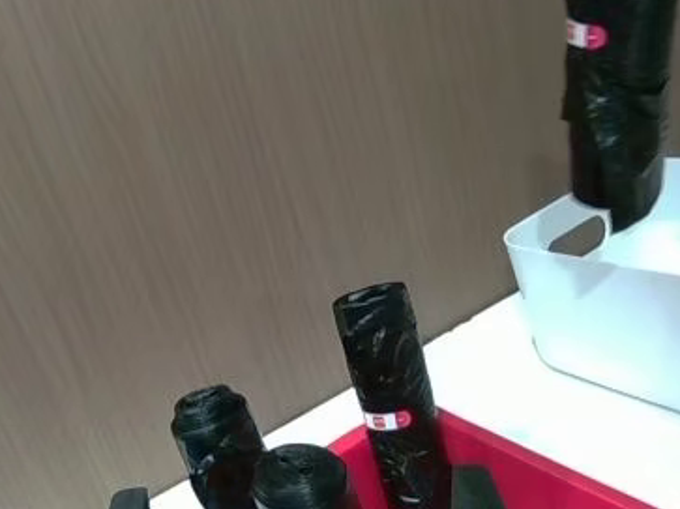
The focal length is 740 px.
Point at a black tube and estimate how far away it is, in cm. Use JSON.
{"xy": [373, 317], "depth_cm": 42.2}
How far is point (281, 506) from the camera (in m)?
0.288
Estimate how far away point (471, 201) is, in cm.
69.5
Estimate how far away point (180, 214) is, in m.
0.568
